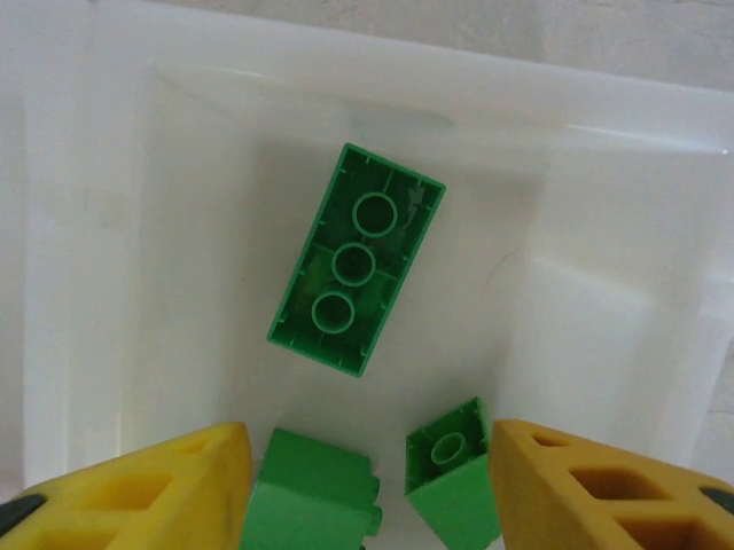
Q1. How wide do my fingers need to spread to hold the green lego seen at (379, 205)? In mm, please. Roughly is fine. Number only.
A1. 31

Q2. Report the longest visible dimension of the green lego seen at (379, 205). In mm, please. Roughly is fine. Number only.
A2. 63

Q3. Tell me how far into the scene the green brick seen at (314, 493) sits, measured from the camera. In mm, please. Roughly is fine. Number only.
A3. 141

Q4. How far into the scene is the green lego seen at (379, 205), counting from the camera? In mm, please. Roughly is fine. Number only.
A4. 134

